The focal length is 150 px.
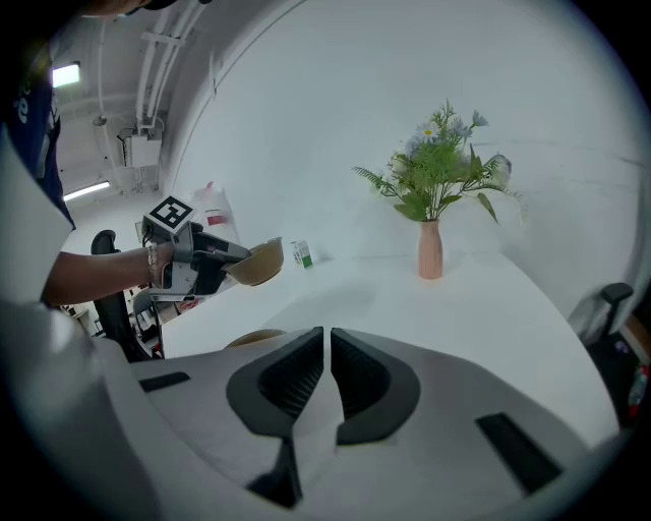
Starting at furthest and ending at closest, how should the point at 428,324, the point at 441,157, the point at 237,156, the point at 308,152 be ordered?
the point at 237,156
the point at 308,152
the point at 428,324
the point at 441,157

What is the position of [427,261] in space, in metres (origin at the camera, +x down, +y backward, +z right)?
(0.014, -0.308, 0.225)

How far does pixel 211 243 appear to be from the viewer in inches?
8.81

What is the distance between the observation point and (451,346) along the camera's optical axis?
153 millimetres

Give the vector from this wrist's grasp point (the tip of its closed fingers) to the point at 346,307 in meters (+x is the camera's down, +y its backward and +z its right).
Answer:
(0.055, -0.195, 0.046)

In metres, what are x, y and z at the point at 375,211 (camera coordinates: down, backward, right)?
(-0.143, -0.480, 0.160)

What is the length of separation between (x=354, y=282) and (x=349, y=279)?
0.024 metres

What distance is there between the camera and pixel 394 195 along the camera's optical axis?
34.6 centimetres

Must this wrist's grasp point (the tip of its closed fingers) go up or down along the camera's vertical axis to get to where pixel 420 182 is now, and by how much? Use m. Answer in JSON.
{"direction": "up", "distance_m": 0.182}

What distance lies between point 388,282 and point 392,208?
24.0 cm

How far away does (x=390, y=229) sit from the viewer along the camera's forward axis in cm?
47.6

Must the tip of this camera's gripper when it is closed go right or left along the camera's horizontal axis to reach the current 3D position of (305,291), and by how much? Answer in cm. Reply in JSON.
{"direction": "left", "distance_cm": 5.1}

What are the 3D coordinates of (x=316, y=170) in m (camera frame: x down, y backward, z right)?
(-0.319, -0.538, -0.038)

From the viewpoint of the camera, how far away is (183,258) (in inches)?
7.06

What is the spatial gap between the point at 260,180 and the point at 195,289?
67.7cm

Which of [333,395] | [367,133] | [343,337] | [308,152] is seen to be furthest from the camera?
[308,152]

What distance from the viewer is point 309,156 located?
0.532 m

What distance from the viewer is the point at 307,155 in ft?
1.755

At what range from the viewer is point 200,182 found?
1178 millimetres

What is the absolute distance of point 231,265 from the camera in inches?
9.56

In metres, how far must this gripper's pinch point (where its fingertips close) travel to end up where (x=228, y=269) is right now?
0.206

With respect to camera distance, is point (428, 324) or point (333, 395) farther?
point (428, 324)

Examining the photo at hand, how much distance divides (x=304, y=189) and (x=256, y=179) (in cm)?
33.9

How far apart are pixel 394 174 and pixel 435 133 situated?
0.156 metres

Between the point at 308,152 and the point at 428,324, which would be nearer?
the point at 428,324

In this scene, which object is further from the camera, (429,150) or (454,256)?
(454,256)

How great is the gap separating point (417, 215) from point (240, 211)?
0.988 meters
